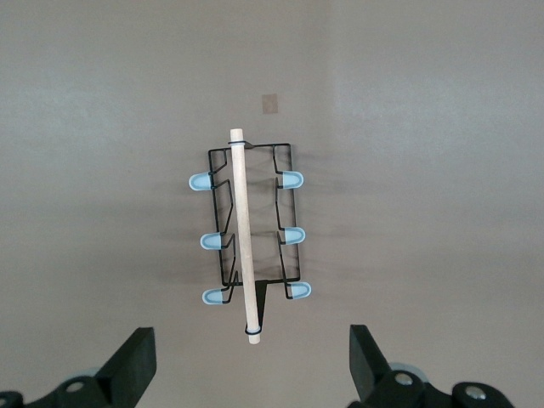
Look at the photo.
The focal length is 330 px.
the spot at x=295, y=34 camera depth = 49.9 cm
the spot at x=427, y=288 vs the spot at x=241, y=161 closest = the spot at x=241, y=161
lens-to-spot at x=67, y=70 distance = 51.1 cm
